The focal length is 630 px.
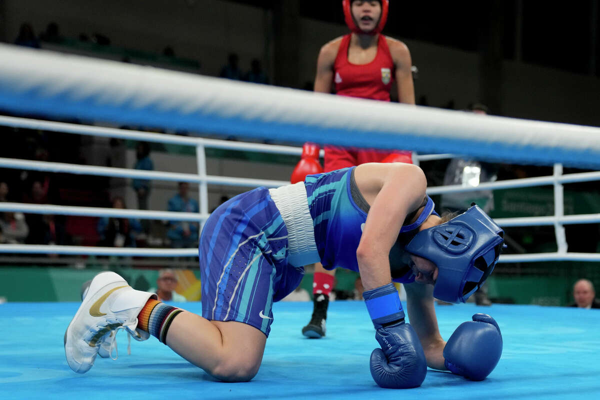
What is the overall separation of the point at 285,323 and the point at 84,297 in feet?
3.89

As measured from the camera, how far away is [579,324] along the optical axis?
2.67 m

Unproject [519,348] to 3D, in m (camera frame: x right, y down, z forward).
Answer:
(0.68, 0.46, 1.96)

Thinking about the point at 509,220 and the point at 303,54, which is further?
the point at 303,54

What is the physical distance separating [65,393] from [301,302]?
2.58m

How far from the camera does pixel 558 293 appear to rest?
7754 mm

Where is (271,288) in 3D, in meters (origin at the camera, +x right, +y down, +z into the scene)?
(-0.07, 0.22, 1.56)

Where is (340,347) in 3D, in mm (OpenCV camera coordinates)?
(126, 457, 1961)

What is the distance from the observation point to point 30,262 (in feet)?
17.0

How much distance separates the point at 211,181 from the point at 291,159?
4.76 m

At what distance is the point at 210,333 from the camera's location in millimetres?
1432

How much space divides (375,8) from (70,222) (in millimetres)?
5094

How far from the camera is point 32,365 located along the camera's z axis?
5.08 ft

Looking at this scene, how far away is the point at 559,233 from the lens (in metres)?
3.34

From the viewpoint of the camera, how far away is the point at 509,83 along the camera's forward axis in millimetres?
12008

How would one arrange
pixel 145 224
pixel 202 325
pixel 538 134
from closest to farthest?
pixel 538 134 → pixel 202 325 → pixel 145 224

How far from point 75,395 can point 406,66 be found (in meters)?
1.82

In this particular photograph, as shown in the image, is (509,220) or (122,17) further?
(122,17)

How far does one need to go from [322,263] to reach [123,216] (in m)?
1.64

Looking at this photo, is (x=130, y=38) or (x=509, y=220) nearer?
(x=509, y=220)

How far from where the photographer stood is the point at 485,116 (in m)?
0.89

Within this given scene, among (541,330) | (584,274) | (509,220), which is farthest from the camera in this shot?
(584,274)

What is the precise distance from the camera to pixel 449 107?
1088cm
